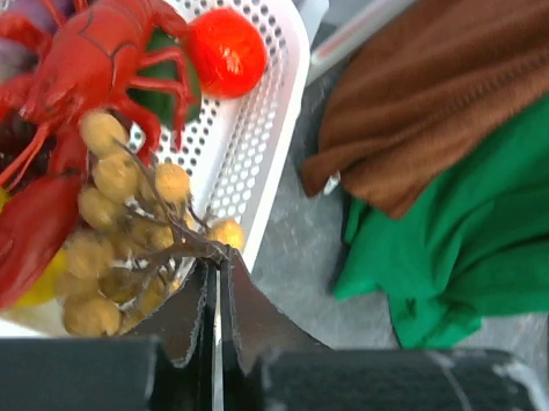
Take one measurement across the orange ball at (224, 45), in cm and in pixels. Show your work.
Physical size ≈ 7.7 cm
Endpoints: (211, 11), (244, 94)
Apparent size = sqrt((244 - 211)^2 + (94 - 11)^2) = 89 px
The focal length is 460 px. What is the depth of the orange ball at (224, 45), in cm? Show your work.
Depth = focal length * physical size / apparent size = 460 * 7.7 / 89 = 39.8 cm
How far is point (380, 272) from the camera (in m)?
0.435
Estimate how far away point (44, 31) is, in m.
0.272
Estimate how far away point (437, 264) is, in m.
0.484
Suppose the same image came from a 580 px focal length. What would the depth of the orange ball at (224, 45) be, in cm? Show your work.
Depth = focal length * physical size / apparent size = 580 * 7.7 / 89 = 50.2 cm
